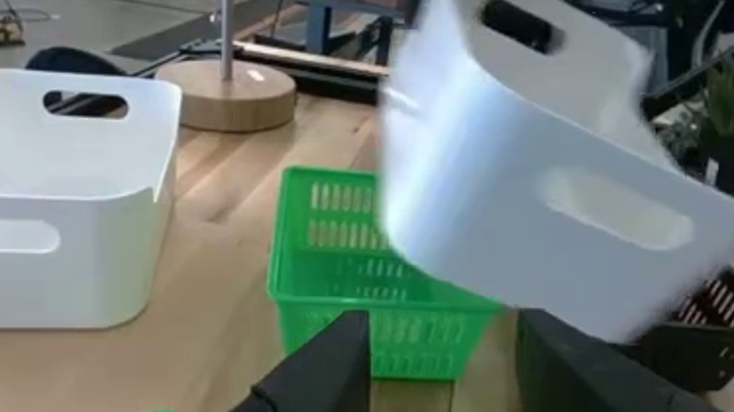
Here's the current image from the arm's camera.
In distance from the camera, the white basket at pixel column 6, row 197 compared with the green basket at pixel column 338, row 273 is closer.
To reach the white basket at pixel column 6, row 197, the green basket at pixel column 338, row 273 would have to move horizontally in the image, toward the left.
Carrying the black basket at pixel column 699, row 346 to the green basket at pixel column 338, row 273 means a horizontal move to the left in the frame.
The vertical direction in the picture that takes the green basket at pixel column 338, row 273 to the black basket at pixel column 699, row 346 is down.
